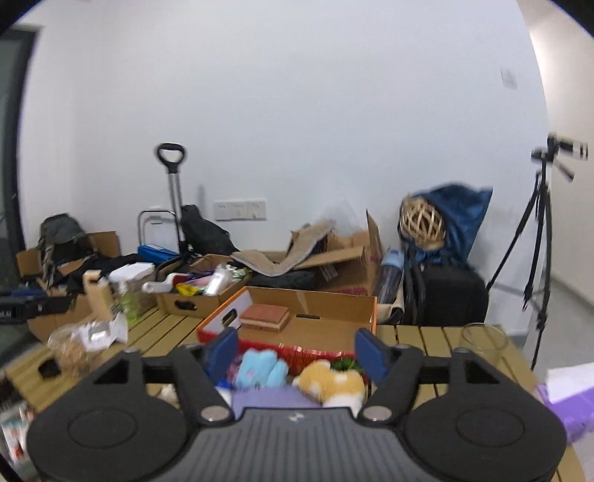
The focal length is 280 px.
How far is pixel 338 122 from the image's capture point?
101.6 centimetres

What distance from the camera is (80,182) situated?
1355mm

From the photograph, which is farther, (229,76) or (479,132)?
(229,76)

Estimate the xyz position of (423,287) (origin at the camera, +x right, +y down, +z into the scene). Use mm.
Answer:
(301, 46, 616)

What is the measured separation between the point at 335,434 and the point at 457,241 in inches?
38.61

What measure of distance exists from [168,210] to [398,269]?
114.0 centimetres

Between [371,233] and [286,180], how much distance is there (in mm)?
492

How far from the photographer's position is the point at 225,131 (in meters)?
1.122

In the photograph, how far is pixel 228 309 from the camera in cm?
60.8

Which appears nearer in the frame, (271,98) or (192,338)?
(192,338)

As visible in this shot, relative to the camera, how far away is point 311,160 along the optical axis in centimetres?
109.0

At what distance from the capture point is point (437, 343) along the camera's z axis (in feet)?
1.725

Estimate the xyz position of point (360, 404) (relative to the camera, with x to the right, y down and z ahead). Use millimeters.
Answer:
(89, 192, 350)

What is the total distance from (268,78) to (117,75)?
1032mm

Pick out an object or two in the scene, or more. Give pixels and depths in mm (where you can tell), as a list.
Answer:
- lilac cloth [275,402]
- orange-and-white plush [330,382]: 377 mm
- light blue plush [262,369]: 408 mm

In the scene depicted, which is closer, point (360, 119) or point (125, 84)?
point (360, 119)

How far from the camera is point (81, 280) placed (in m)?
0.889

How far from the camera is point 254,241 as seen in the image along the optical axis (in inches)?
49.57
